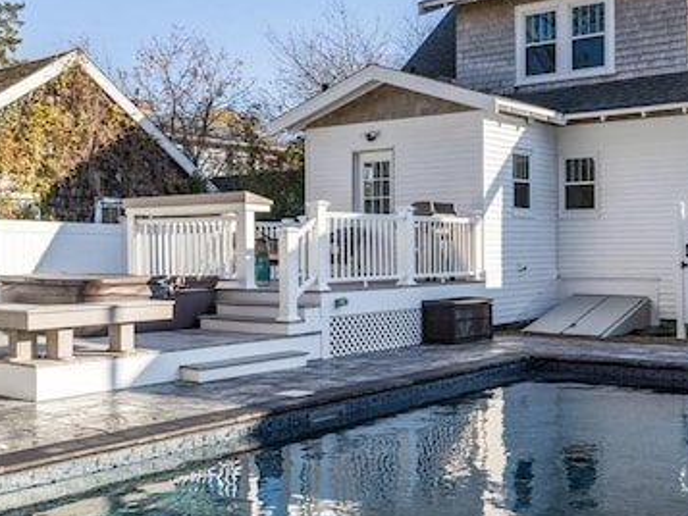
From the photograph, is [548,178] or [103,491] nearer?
[103,491]

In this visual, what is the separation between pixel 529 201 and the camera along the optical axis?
47.9 feet

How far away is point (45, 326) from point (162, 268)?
4.68 metres

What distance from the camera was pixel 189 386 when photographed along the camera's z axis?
28.6ft

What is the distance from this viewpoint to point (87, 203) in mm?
18266

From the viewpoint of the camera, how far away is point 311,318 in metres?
10.8

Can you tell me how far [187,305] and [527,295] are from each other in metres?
5.91

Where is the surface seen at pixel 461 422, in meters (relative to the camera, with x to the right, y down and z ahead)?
(1.08, 1.52, 8.16)

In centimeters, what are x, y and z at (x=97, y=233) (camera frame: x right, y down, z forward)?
(-379, -37, 1410)

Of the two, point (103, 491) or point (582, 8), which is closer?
point (103, 491)

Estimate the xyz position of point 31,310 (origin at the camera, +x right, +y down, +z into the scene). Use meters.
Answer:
(-2.65, 0.45, 7.81)

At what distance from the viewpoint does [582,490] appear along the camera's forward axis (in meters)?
5.81

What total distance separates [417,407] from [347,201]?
7.07 m

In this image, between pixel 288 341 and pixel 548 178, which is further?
pixel 548 178

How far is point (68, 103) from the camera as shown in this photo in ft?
58.4

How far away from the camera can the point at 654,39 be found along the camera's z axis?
1456 cm

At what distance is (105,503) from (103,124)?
13822 mm

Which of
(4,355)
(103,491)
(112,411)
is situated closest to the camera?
(103,491)

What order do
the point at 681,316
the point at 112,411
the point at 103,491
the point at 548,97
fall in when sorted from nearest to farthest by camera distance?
the point at 103,491 → the point at 112,411 → the point at 681,316 → the point at 548,97

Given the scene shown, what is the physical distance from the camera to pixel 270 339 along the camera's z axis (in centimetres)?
1007

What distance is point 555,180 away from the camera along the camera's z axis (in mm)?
15124

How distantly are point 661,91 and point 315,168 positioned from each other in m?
5.98

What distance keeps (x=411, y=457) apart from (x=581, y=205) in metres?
9.17
